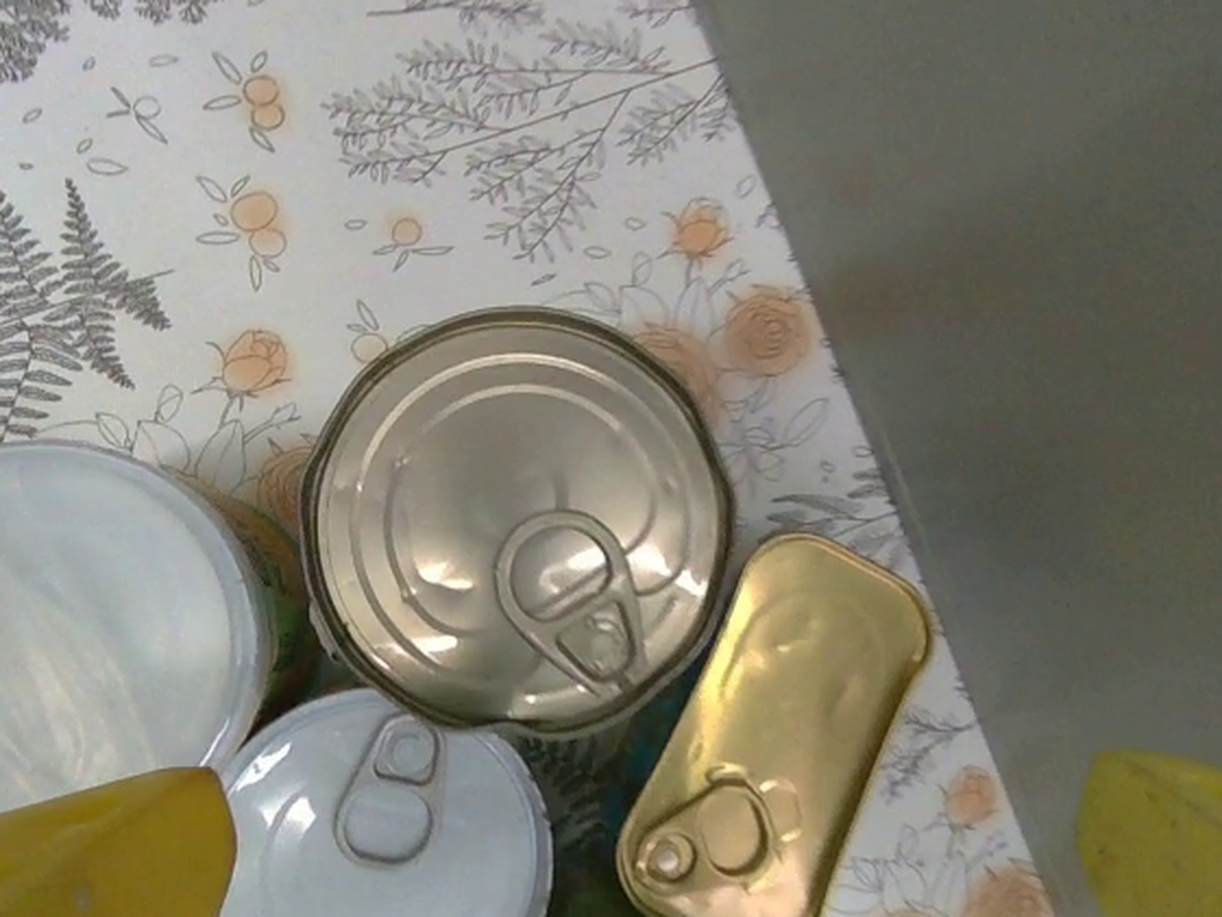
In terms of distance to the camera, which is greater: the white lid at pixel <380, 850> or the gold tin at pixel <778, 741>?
the gold tin
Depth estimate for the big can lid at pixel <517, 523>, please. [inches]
5.8 inches
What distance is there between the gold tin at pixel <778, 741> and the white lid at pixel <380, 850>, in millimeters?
95 millimeters
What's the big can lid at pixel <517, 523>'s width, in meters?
0.074 meters
